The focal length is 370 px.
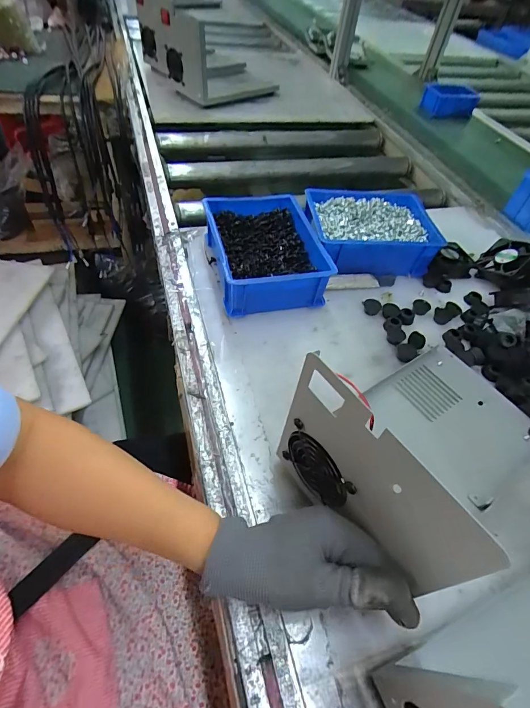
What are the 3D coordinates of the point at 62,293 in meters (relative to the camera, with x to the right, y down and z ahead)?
(-0.597, -0.178, 1.098)

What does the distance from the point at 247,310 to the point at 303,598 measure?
338 millimetres

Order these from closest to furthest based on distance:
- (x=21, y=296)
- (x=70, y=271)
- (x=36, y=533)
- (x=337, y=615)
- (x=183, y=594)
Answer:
(x=337, y=615) → (x=36, y=533) → (x=183, y=594) → (x=21, y=296) → (x=70, y=271)

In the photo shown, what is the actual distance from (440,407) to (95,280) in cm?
115.5

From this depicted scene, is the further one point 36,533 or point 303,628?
point 36,533

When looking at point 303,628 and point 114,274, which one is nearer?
point 303,628

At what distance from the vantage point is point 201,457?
0.371m

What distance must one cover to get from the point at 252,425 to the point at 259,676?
0.205m

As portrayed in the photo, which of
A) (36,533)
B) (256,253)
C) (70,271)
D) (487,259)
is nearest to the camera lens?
(36,533)

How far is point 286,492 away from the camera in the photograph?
35.8cm

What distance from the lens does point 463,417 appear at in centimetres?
42.0

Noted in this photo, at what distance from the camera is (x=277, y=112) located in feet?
3.190

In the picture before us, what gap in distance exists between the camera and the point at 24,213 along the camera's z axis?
3.653ft

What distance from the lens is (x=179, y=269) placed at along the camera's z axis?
0.547m

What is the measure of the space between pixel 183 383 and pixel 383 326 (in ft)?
0.916

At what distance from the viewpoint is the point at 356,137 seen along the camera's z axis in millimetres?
999

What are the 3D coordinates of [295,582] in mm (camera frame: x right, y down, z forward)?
(20, 151, 247)

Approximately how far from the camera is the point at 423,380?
1.448ft

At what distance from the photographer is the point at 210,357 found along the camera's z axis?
1.486 feet

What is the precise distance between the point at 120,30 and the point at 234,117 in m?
0.450

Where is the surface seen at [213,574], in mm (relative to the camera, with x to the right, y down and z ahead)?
(-35, 149, 251)

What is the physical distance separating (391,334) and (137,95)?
80.8cm
